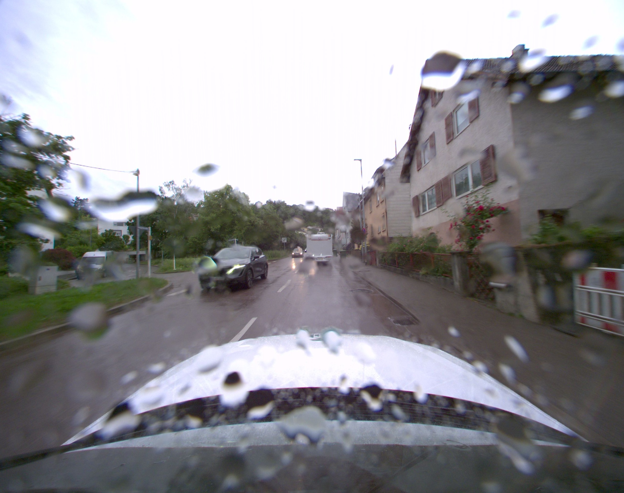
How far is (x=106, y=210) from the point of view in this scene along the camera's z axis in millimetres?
72278

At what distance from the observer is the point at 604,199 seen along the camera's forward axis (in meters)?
7.19

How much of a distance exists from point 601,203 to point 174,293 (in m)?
14.2

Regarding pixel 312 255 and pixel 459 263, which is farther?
pixel 312 255

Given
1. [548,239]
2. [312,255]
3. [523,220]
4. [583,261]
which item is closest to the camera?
[583,261]

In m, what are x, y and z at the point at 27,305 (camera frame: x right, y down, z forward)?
(-6.85, 1.42, 5.54)

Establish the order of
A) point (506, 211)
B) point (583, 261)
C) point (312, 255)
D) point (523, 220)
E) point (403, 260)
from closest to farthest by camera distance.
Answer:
point (583, 261) < point (523, 220) < point (506, 211) < point (403, 260) < point (312, 255)

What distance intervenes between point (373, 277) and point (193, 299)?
7.15 m

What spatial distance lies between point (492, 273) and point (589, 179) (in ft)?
19.5

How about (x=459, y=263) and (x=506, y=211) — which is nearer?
(x=459, y=263)

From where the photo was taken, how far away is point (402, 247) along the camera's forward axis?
11.1 meters

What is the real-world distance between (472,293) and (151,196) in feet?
196

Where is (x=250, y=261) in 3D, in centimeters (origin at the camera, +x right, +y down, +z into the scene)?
(-259, 65, 927)

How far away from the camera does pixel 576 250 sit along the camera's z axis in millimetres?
4339

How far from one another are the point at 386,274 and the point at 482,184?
5271 millimetres

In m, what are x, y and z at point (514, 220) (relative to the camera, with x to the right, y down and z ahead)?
(6.29, -0.79, 7.41)

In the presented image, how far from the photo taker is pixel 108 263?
23.7 meters

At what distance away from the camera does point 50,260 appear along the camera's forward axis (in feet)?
78.1

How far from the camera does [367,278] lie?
10.0 meters

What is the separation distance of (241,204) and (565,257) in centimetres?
4132

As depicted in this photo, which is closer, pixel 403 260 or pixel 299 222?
pixel 403 260

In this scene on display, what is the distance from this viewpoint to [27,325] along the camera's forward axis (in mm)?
4342

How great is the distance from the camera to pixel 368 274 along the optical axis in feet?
37.0
